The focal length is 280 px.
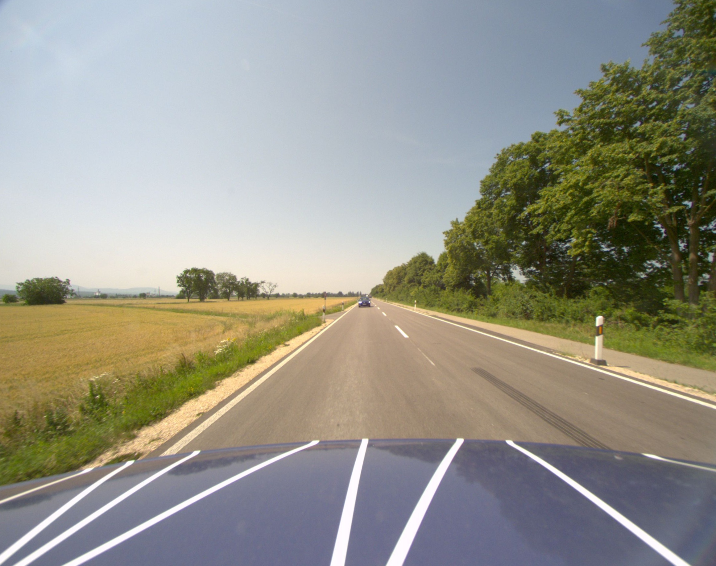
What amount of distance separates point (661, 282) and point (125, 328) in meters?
34.9

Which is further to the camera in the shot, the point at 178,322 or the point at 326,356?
the point at 178,322

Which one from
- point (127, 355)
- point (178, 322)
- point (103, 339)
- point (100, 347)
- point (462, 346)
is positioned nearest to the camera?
point (462, 346)

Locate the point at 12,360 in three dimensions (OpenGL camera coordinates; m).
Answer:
(-13.48, -3.04, -11.23)

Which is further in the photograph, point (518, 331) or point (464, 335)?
point (518, 331)

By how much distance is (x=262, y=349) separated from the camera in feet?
30.5

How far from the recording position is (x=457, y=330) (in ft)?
42.8

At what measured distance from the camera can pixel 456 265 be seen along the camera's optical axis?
1279 inches

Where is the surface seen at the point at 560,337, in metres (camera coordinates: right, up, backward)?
(8.81, -2.36, -11.83)

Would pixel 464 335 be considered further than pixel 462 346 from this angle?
Yes

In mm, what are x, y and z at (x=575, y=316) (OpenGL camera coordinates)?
(10283, -1582, -12892)

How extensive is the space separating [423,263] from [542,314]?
54.2 m

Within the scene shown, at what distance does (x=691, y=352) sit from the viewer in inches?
313

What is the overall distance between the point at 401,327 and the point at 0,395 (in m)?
13.3

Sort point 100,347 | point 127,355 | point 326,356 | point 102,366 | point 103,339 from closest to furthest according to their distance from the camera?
point 326,356
point 102,366
point 127,355
point 100,347
point 103,339

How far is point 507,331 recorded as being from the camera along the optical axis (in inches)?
546

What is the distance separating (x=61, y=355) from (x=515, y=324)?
22269 millimetres

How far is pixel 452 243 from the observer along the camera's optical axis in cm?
3289

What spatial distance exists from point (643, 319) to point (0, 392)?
3626 cm

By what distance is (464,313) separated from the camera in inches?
1002

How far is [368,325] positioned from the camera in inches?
614

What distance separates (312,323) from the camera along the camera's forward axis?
1579 cm

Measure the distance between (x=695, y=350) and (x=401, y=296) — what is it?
68.0m
